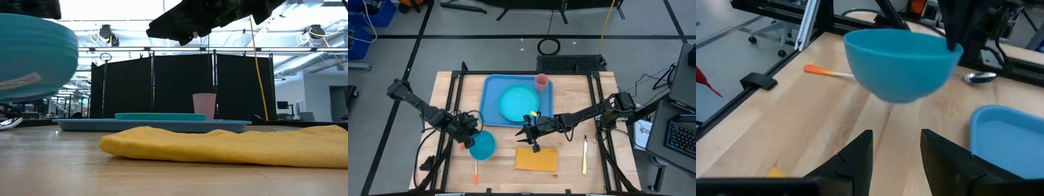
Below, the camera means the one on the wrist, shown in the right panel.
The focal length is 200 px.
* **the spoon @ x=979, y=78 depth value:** 0.41 m
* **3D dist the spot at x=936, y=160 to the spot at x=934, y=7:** 2.12 m
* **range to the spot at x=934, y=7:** 1.91 m
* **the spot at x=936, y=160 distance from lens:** 0.08 m
